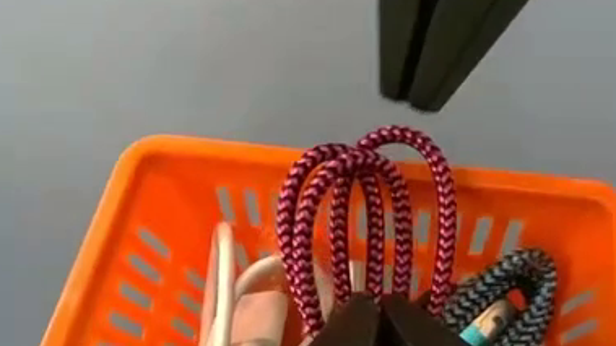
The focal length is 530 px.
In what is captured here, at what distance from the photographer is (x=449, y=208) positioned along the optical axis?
0.115 meters

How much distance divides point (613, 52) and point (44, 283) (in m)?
0.239

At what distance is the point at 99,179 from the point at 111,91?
44mm

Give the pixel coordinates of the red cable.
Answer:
(374,233)

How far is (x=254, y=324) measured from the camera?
5.51 inches

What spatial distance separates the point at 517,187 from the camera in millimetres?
124

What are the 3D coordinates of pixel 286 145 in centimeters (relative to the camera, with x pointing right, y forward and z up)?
(-0.8, 20.8, 1.0)

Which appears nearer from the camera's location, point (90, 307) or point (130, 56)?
point (90, 307)

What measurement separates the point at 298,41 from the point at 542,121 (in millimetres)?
108

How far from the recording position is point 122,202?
5.04 inches

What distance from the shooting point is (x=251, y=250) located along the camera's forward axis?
0.165m

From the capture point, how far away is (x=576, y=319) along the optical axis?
122mm

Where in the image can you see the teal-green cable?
(509, 294)

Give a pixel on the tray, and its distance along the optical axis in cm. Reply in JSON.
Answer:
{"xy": [156, 213], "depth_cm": 14.1}

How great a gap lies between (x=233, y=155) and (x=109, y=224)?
0.034m

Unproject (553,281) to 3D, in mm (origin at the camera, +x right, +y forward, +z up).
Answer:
(64, 133, -28)

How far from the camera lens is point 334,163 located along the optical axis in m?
0.111

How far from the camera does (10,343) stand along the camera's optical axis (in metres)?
0.176

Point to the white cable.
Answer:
[233,332]

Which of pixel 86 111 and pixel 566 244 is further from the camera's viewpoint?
pixel 86 111
